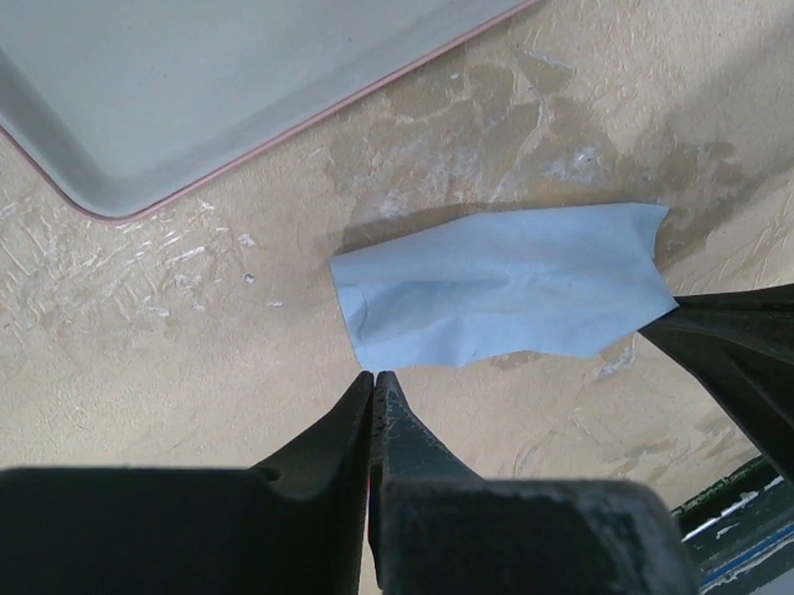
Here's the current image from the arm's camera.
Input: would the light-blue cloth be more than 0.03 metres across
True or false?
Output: true
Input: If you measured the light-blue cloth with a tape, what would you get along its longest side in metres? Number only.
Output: 0.120
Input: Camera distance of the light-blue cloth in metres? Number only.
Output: 0.179
